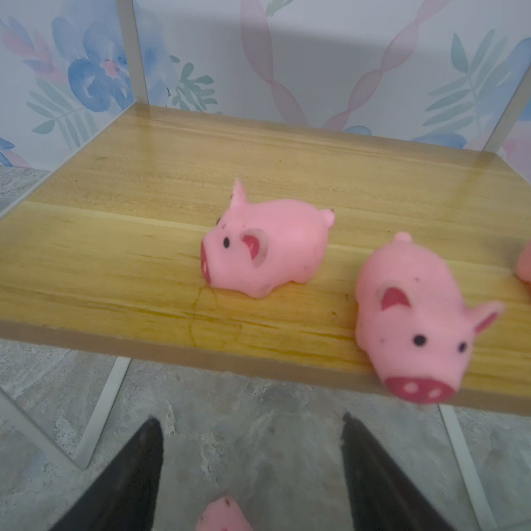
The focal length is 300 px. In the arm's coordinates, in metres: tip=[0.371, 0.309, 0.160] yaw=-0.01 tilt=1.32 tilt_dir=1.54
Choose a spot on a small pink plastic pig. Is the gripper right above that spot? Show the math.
Small pink plastic pig: pixel (417, 330)
Where the gripper would land: (234, 522)
Error right in the picture: about 0.042 m
Error up in the picture: about 0.009 m
Picture right, in the arm's axes = (cos(yaw), sin(yaw)) = (cos(-0.01), sin(-0.01)) = (1.000, -0.010)
Picture up, in the arm's axes = (-sin(yaw), cos(yaw)) = (0.010, 1.000)
Move = error right * picture right + error up * picture up = 0.042 * (1.000, -0.010) + 0.009 * (0.010, 1.000) = (0.042, 0.009) m
Target = tip + move = (0.371, 0.309) + (0.042, 0.009) = (0.413, 0.318) m
Distance to move = sqrt(0.042^2 + 0.009^2) = 0.043 m
Lined up (within 0.02 m)? 0.043 >= 0.02, so no
